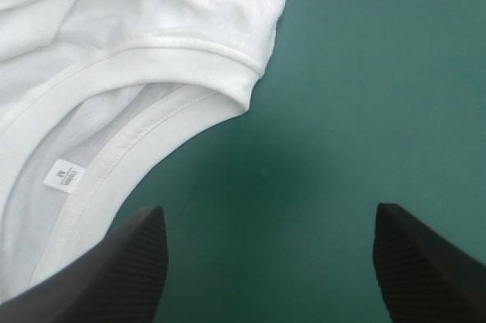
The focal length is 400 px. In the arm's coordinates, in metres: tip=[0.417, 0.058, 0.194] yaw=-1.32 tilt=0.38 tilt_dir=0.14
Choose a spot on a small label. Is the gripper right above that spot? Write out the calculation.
Small label: pixel (65, 175)
Going straight down, the gripper lands at: (255, 187)
Error right in the image ≈ -0.104 m
Error up in the image ≈ 0.005 m
Image right, in the arm's axes = (cos(yaw), sin(yaw)) = (cos(-1.32), sin(-1.32)) = (0.248, -0.969)
Image up, in the arm's axes = (-sin(yaw), cos(yaw)) = (0.969, 0.248)
Move = error right * image right + error up * image up = -0.104 * (0.248, -0.969) + 0.005 * (0.969, 0.248) = (-0.021, 0.102) m
New position = tip + move = (0.417, 0.058) + (-0.021, 0.102) = (0.396, 0.160) m
Distance to move = sqrt((-0.021)^2 + 0.102^2) = 0.104 m
Lined up (within 0.02 m)? 0.104 >= 0.02, so no
